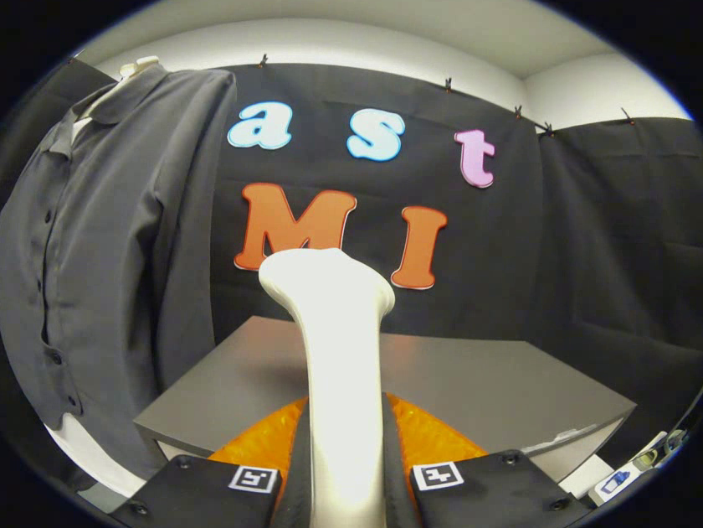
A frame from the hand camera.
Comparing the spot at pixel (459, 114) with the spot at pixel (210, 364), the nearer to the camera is the spot at pixel (210, 364).
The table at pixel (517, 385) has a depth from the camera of 26 centimeters.
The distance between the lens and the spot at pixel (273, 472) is 6 centimeters.
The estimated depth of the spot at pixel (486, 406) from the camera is 22 centimeters.
